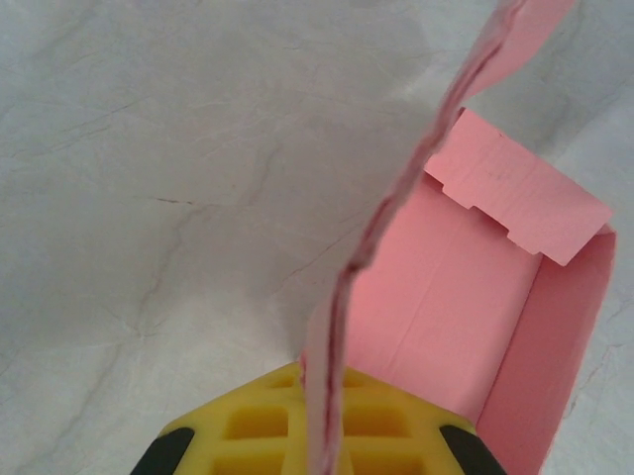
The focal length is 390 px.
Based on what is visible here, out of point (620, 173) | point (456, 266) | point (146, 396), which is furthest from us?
point (620, 173)

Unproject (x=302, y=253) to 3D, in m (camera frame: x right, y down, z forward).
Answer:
(-0.005, 0.008, 0.211)

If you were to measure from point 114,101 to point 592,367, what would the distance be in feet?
1.034

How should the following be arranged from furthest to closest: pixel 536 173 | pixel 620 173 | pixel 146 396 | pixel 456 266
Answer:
pixel 620 173
pixel 456 266
pixel 536 173
pixel 146 396

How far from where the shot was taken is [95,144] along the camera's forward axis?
0.201 m

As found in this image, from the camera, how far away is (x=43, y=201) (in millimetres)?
190

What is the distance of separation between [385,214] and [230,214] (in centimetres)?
8.7

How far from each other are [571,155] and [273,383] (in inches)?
10.90

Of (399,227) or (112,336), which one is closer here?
(112,336)

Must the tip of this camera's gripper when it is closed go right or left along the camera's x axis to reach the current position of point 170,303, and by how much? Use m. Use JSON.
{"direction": "left", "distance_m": 0.070}

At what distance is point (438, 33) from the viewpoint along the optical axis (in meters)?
0.266

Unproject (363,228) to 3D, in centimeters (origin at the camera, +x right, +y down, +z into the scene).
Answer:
(2.9, -0.6, 22.1)

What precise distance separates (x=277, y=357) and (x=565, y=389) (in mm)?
144

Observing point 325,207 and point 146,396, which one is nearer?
point 146,396

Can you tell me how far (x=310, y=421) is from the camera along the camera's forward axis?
0.065m

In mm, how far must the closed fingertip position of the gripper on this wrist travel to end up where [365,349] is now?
116

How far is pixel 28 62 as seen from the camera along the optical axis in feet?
0.668

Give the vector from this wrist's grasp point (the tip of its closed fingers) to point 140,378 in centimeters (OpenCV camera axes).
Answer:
(-8.1, 3.0, 8.8)

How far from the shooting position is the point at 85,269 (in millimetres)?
187

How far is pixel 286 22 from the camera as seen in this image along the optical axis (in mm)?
242

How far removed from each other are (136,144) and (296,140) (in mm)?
87

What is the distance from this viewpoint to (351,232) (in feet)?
0.719

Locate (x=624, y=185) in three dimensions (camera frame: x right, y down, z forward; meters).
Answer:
(0.219, -0.037, 0.269)

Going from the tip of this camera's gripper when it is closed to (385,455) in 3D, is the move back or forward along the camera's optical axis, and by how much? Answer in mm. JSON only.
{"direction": "back", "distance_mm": 35}

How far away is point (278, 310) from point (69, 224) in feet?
0.367

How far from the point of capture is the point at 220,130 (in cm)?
21.7
